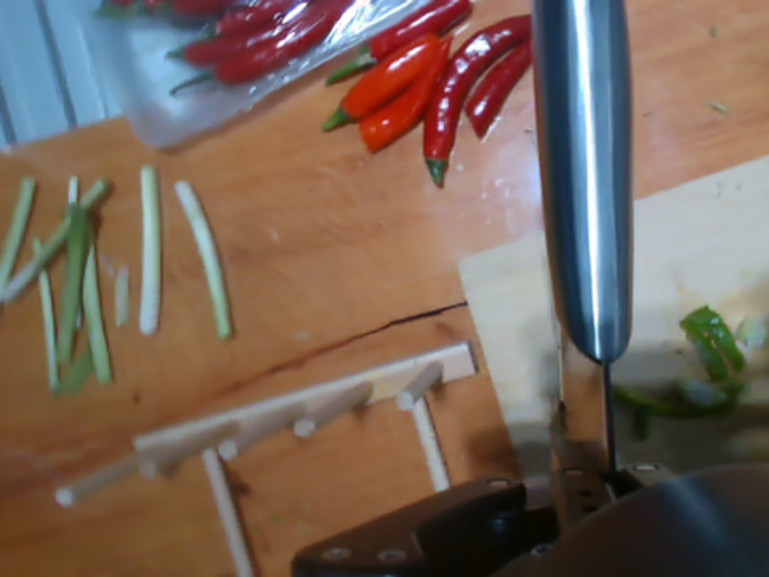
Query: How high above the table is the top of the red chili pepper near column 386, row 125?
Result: 1.6 centimeters
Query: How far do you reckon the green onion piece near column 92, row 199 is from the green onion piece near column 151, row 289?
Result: 6.5 centimeters
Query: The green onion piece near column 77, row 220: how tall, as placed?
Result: 1.7 centimeters
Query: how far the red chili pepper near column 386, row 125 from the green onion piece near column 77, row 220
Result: 19.7 centimeters
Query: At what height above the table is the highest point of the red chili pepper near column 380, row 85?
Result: 1.8 centimeters
